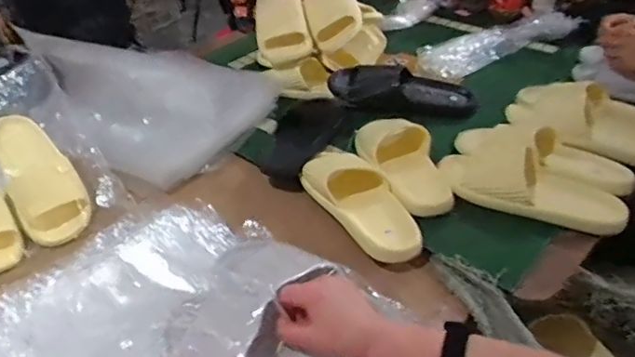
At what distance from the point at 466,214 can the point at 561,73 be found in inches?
21.67

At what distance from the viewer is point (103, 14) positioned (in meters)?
1.42

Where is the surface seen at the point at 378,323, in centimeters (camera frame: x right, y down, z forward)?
(6.4, 15.3, 56.6)

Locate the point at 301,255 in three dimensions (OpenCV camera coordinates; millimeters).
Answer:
(-22, 100, 689)

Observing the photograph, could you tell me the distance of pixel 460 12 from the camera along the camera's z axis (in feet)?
5.26

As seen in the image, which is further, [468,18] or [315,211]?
[468,18]

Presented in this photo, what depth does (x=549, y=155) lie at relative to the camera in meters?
0.92

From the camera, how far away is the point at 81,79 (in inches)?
39.39

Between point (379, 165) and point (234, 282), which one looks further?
point (379, 165)

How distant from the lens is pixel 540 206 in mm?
807

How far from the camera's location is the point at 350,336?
1.866 ft

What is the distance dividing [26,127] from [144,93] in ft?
0.71

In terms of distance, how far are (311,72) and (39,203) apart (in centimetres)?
63.3

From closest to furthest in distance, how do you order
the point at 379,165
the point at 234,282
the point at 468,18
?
the point at 234,282, the point at 379,165, the point at 468,18

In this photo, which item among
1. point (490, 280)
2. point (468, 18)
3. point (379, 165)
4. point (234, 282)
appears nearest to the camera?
point (234, 282)

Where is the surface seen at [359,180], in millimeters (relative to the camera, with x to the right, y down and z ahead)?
(65, 4, 829)

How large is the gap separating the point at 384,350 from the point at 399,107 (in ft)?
1.87

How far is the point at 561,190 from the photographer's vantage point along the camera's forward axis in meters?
0.83

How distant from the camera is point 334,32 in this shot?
116.9cm

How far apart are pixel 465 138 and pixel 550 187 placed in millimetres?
174

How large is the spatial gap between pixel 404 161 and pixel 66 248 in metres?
0.55

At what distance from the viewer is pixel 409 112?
3.394 ft
